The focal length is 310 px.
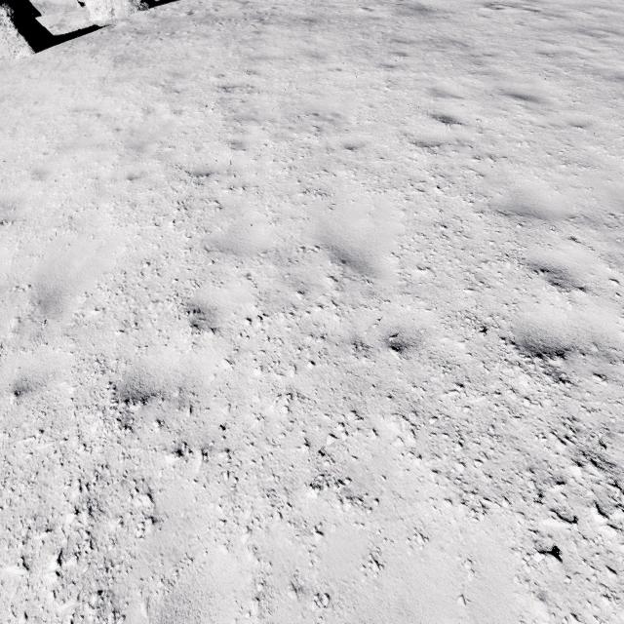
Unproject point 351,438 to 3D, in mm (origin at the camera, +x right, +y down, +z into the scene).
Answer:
(349, 1116, 2758)

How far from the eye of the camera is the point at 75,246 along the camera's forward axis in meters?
4.89

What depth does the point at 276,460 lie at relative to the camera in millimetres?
2725

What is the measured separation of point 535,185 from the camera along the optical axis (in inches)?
183

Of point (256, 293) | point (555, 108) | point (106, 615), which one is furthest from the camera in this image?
point (555, 108)

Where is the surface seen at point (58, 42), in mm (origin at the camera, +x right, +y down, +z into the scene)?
(-11264, -12002, 13891)

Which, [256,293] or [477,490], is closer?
[477,490]

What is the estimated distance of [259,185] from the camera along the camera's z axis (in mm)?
5297

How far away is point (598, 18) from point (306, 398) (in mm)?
15080

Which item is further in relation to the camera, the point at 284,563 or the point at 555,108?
the point at 555,108

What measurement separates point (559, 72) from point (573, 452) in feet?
29.4

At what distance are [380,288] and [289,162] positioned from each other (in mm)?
3332

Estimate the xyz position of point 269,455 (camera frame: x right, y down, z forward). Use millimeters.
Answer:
(-374, 1269, 2754)

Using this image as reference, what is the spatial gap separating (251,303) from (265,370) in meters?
0.94

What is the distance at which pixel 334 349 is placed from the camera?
3303mm

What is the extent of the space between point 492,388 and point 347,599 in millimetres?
2053

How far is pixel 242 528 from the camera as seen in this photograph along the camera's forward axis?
8.08ft

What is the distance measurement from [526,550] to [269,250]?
3.92 meters

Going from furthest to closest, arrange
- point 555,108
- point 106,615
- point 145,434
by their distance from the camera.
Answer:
point 555,108 > point 145,434 > point 106,615

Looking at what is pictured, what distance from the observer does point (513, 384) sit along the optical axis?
2.89 m

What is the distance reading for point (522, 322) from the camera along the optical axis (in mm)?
3271

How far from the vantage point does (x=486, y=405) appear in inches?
111
